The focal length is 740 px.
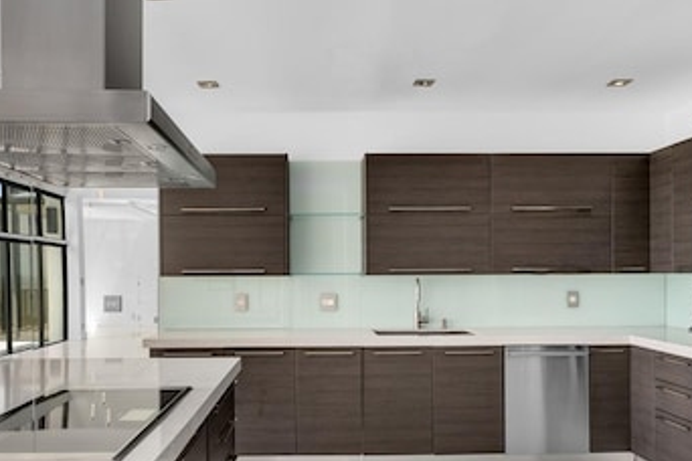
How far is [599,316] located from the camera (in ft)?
18.0

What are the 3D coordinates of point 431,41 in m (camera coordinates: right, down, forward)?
(0.43, -0.95, 3.83)

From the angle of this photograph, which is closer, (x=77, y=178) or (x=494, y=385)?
(x=77, y=178)

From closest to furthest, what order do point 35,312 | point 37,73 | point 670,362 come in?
point 37,73 → point 670,362 → point 35,312

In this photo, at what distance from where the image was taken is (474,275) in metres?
5.38

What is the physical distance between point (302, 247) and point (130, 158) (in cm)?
293

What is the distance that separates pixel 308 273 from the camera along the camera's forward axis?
534 cm

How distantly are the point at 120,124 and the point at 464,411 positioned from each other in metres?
3.45

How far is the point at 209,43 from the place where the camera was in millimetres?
3824

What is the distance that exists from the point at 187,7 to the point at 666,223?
10.9 feet

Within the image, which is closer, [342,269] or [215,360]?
[215,360]

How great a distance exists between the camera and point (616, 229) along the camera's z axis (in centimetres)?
512

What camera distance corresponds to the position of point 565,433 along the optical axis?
4774mm

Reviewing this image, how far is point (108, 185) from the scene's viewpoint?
307 cm

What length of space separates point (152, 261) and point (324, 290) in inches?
207

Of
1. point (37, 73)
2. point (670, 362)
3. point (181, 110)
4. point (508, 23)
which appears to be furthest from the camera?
point (181, 110)

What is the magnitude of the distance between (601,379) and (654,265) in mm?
853

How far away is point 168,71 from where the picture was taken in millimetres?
4319

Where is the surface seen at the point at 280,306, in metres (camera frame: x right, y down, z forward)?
(-0.48, 0.56, 5.34)

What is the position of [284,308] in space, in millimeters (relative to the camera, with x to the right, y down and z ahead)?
(-454, 574, 5337)

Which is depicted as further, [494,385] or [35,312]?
[35,312]

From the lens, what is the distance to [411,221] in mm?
5061

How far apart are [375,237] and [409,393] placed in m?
1.08
